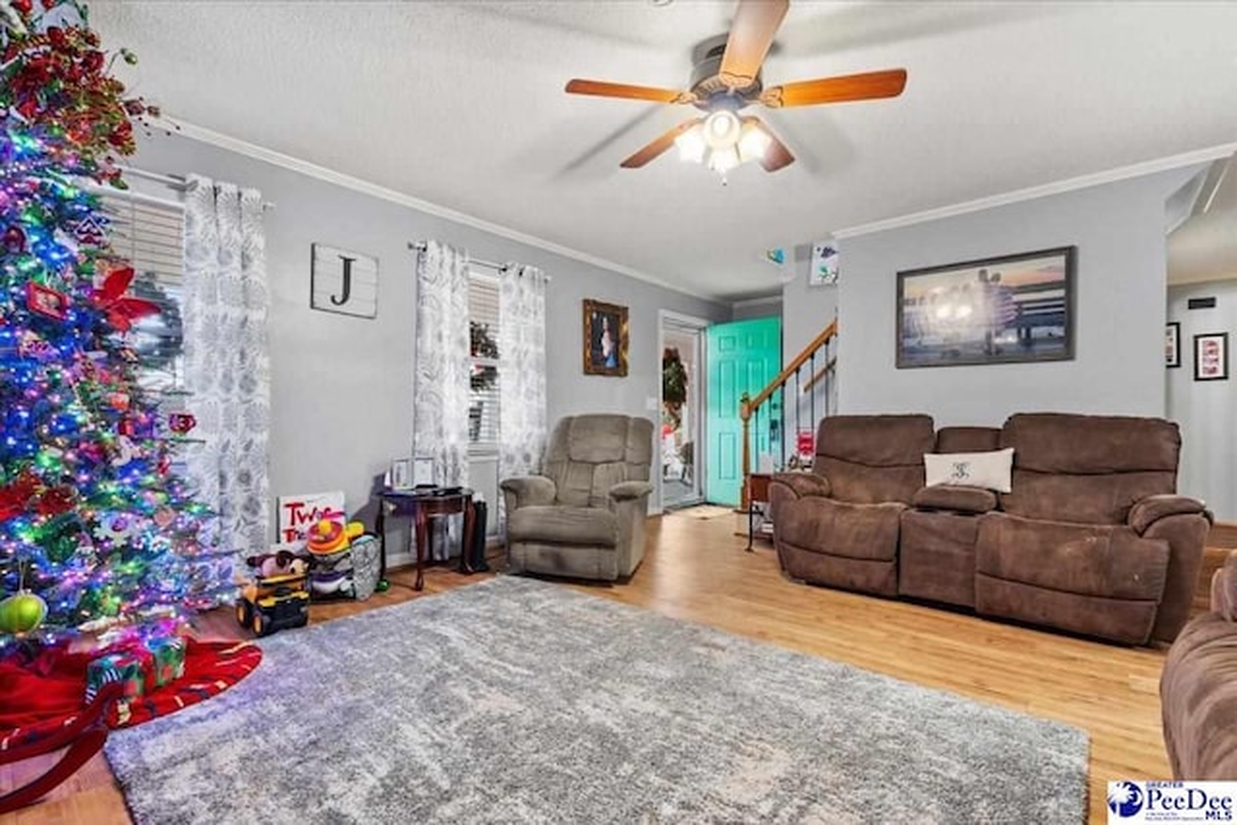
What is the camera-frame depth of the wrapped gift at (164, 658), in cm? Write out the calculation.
Edge pixels: (166, 636), (166, 684)
Real span across the line of sight ≈ 17.9 cm
Span in pixels = 684 − 636 = 48 px
Focal length ≈ 590 px
Distance = focal length × real span ÷ span in pixels = 590 × 17.9 ÷ 48 = 220.0 cm
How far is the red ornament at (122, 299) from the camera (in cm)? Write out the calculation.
Edge pixels: (106, 272), (138, 321)
Real span across the line of sight ≈ 21.1 cm
Span in pixels = √((138 − 106)² + (321 − 272)²) = 59 px
Distance = focal length × real span ÷ span in pixels = 590 × 21.1 ÷ 59 = 211.0 cm
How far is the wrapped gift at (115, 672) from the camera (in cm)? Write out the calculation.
Edge pixels: (86, 675), (145, 675)
Real span across the line of sight ≈ 20.4 cm
Span in pixels = 145 − 86 = 59 px
Distance = focal length × real span ÷ span in pixels = 590 × 20.4 ÷ 59 = 204.0 cm
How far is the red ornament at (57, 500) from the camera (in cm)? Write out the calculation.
Edge pixels: (36, 504), (75, 504)
Real span across the line of sight ≈ 13.1 cm
Span in pixels = 75 − 36 = 39 px
Distance = focal length × real span ÷ span in pixels = 590 × 13.1 ÷ 39 = 198.2 cm
